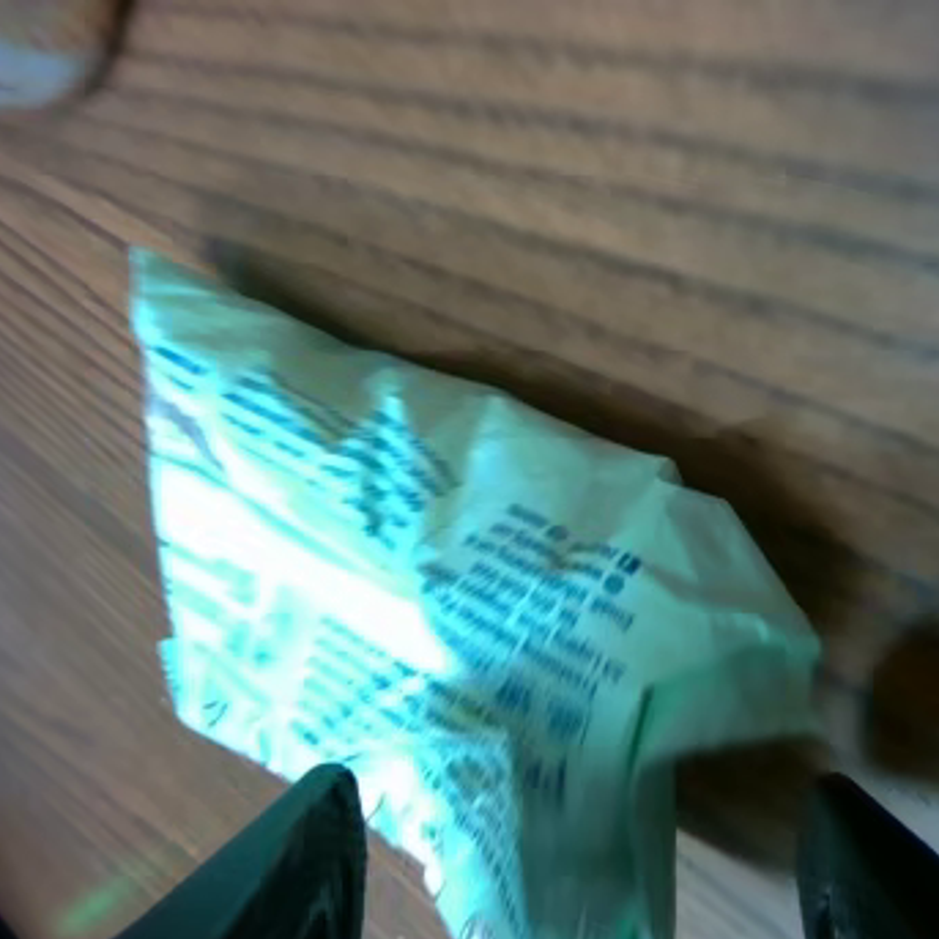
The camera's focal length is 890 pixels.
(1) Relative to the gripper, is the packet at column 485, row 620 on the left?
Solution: Yes.
